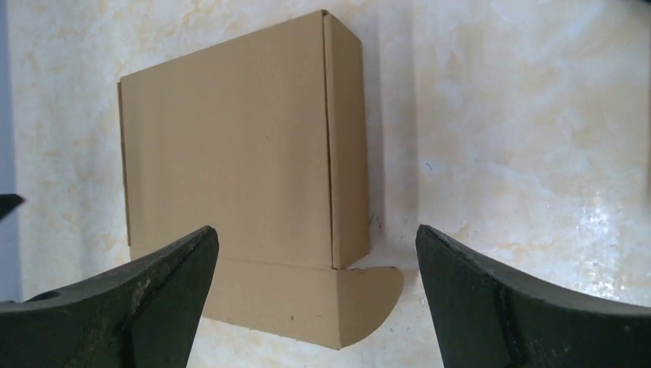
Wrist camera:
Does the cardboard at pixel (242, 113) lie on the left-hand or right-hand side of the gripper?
Left.
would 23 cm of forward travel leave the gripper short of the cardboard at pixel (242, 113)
Nope.
